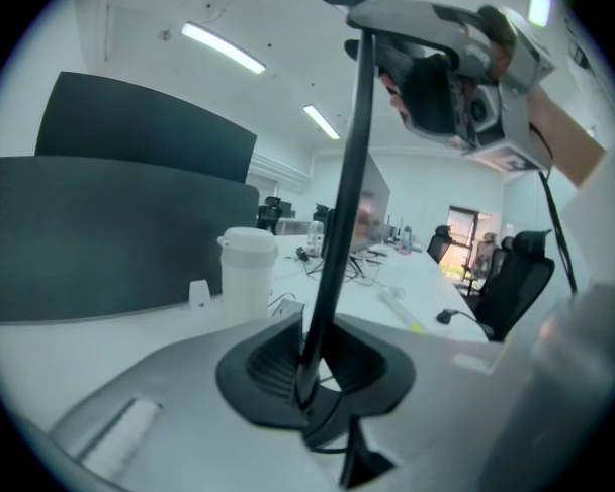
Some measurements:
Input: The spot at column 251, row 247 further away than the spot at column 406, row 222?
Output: No.
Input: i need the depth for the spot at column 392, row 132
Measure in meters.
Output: 3.01 metres.
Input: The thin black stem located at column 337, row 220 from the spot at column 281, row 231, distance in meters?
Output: 4.15 metres.
